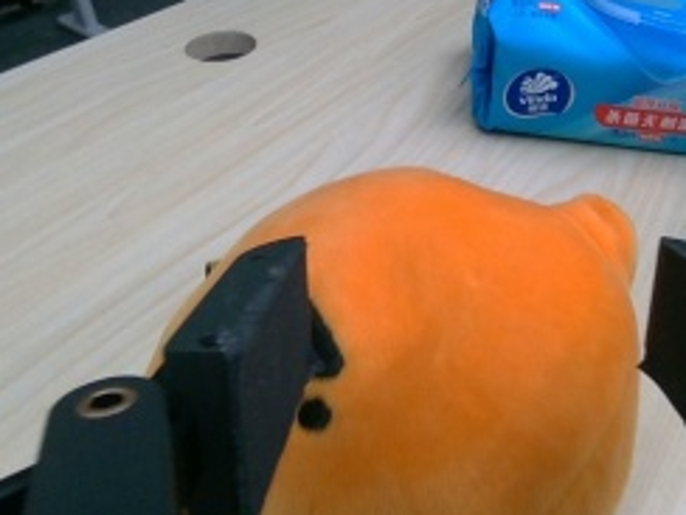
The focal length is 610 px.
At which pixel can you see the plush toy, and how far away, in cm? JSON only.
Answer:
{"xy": [465, 367], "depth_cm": 11.7}

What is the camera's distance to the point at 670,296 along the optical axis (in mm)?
93

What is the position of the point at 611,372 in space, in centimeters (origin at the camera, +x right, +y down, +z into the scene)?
(6.0, 2.6, 13.0)

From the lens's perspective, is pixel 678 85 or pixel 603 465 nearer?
pixel 603 465

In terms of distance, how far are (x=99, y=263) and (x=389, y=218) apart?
19.6 centimetres

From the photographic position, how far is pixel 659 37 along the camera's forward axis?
0.292 m

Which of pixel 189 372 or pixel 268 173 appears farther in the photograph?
pixel 268 173

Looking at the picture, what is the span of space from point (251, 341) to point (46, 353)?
21.6 centimetres

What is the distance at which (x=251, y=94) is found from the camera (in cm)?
39.3

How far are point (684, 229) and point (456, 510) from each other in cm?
23.4

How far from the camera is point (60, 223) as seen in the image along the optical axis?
0.313m

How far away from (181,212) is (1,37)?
209.0 cm

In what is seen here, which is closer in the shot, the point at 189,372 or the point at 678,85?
the point at 189,372

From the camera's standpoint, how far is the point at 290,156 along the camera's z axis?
343mm

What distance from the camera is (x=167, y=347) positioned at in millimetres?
69

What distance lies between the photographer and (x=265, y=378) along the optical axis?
0.248 ft

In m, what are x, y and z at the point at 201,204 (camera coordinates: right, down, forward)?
(-0.069, -0.027, 0.317)

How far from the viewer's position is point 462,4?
1.574 ft
